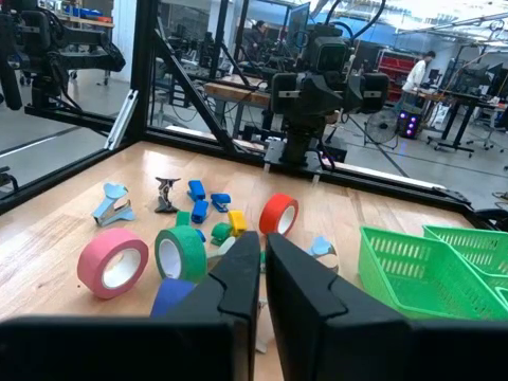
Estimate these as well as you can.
Input: If crop_x is updated from the blue roll located at x=176, y=289's center x to the orange tape roll located at x=282, y=207's center x, does the crop move toward the left or right?
Output: right
Input: Suppose the blue roll located at x=176, y=289 gets nudged to the left in the picture; would it end up more centred?
Output: no
Input: If a depth image from this camera shows near things brighter, would the blue roll located at x=176, y=289 appear darker than the orange tape roll located at x=282, y=207?
Output: no
Input: Does the orange tape roll located at x=282, y=207 fall short of being as close to the camera as the blue roll located at x=176, y=289?
Output: yes
